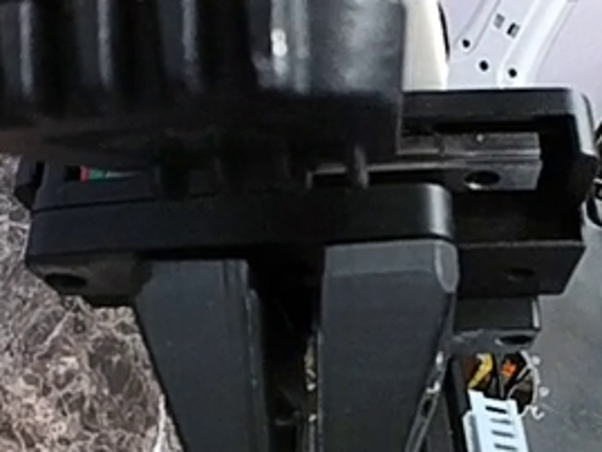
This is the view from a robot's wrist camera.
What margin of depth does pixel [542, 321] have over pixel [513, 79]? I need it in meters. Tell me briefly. Approximately 0.152 meters.
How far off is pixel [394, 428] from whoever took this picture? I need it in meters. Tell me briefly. Roughly 0.110 meters.
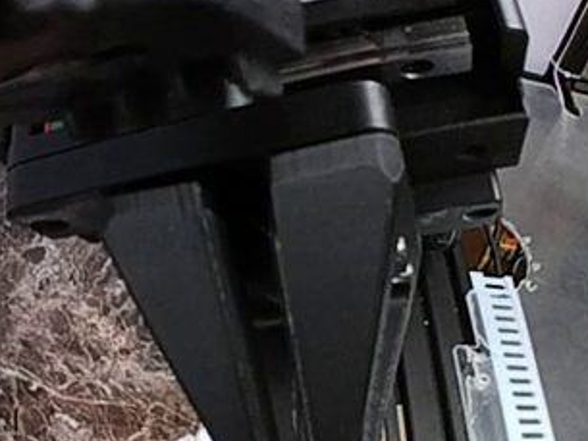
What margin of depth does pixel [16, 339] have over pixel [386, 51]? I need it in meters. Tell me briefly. Approximately 0.279 meters.
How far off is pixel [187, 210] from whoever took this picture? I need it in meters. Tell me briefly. Roughly 0.105 meters.
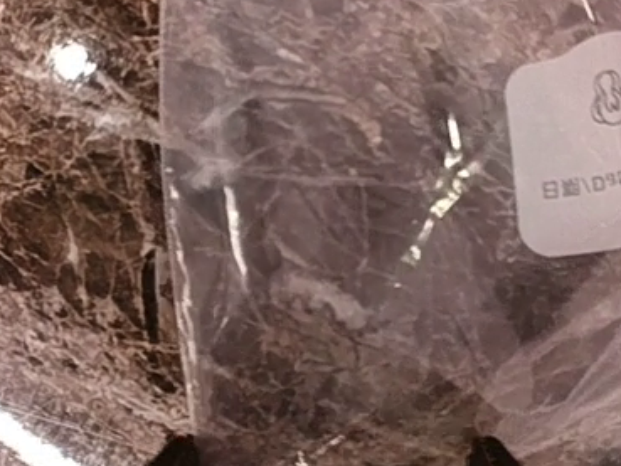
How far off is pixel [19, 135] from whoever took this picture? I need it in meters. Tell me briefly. Roughly 0.100 meters.
